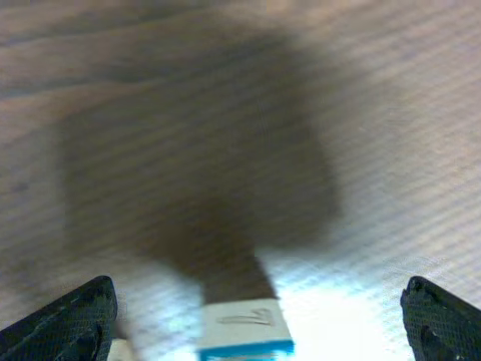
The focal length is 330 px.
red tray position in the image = Not visible
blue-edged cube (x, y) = [246, 326]
